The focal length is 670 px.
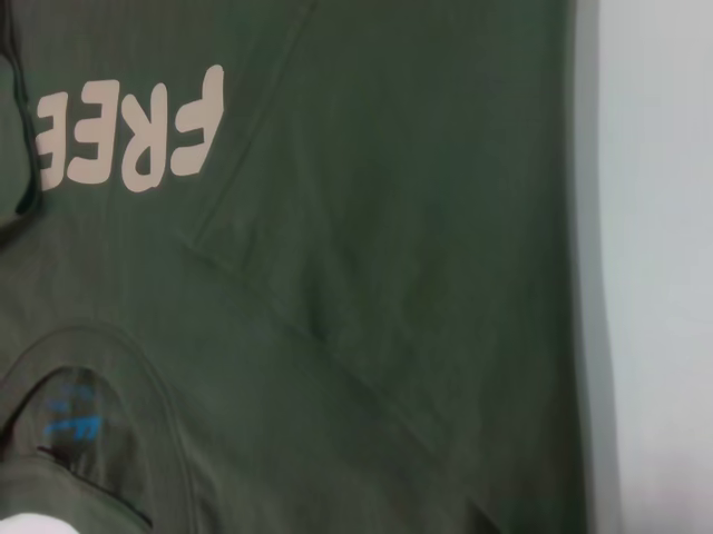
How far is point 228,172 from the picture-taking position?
0.287 metres

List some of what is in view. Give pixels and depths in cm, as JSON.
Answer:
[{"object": "lettering", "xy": [144, 136], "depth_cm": 32.2}, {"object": "collar", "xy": [78, 412], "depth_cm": 32.4}, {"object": "shirt", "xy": [390, 223], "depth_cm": 23.7}]

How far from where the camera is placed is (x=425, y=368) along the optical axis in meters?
0.224

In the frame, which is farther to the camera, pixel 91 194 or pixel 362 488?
pixel 91 194

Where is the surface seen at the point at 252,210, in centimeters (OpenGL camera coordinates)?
(-4.5, 2.4, -27.7)

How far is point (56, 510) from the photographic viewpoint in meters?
0.328

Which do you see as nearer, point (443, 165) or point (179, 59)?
point (443, 165)

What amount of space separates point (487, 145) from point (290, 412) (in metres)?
0.121

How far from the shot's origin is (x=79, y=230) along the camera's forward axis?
342 millimetres

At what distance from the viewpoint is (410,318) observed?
229 millimetres

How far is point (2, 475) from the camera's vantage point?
35.7 cm

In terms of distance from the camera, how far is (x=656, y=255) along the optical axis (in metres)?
0.191

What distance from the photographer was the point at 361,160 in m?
0.247

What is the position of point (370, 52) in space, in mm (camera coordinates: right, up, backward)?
(3, 80, -250)

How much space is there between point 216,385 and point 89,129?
0.522 feet

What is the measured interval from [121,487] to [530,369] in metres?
0.196

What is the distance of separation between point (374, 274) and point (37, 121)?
9.56 inches

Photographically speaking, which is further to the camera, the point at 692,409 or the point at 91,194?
the point at 91,194
